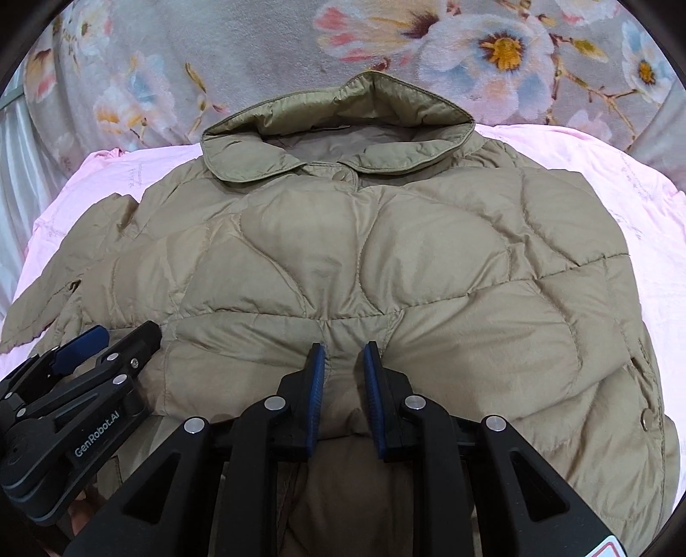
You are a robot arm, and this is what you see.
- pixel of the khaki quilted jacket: <343, 257>
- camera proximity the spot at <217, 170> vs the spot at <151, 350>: The spot at <151, 350>
